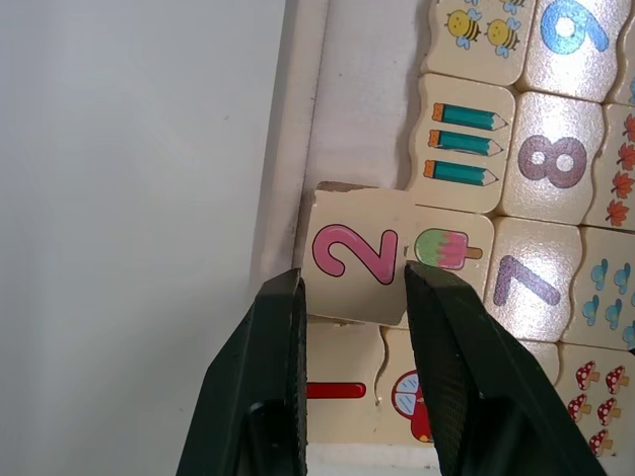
Prompt: What's the as-the-crow-flies distance from pixel (65, 145) to pixel (249, 101)? Use mm. Format: JSON
Response: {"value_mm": 50}

Prompt: camera to pixel (374, 446) distance pls
Use mm. Format: JSON
Response: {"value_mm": 118}

Prompt: How distant is pixel (441, 232) from pixel (289, 145)? Use mm. Format: JSON
Response: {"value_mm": 49}

